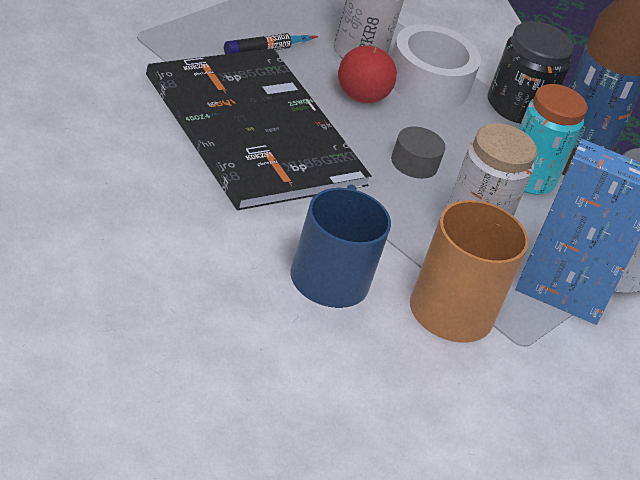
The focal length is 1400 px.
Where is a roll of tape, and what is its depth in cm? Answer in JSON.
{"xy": [438, 53], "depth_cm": 171.5}
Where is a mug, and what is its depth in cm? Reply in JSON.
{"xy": [464, 280], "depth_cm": 132.2}
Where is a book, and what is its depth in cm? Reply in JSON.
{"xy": [256, 127], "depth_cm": 153.2}
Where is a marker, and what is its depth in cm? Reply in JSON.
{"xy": [265, 42], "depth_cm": 165.5}
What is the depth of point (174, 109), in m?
1.53
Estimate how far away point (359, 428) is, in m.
1.26
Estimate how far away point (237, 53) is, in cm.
162.8
